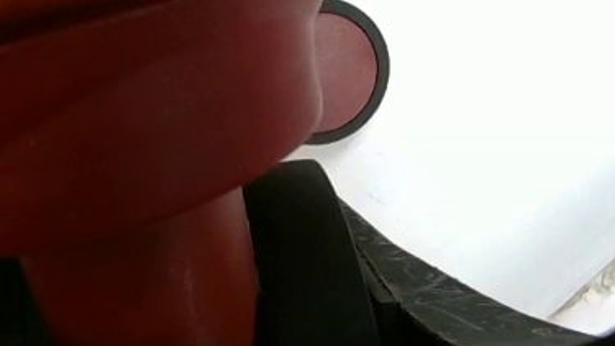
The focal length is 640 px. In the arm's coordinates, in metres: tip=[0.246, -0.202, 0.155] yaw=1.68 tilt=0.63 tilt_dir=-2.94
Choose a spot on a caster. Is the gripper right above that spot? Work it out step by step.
Caster: pixel (143, 341)
Going straight down, the gripper lands at: (202, 205)
Offset right in the image ≈ -0.001 m
Offset up in the image ≈ 0.004 m
Image right, in the arm's axes = (cos(yaw), sin(yaw)) = (cos(1.68), sin(1.68)) = (-0.109, 0.994)
Image up, in the arm's axes = (-sin(yaw), cos(yaw)) = (-0.994, -0.109)
Move = offset right * image right + offset up * image up = -0.001 * (-0.109, 0.994) + 0.004 * (-0.994, -0.109) = (-0.004, -0.001) m
New position = tip + move = (0.246, -0.202) + (-0.004, -0.001) = (0.242, -0.203) m
Length of the move = sqrt((-0.004)^2 + (-0.001)^2) = 0.004 m
Lined up (within 0.02 m)? 0.004 < 0.02, so yes
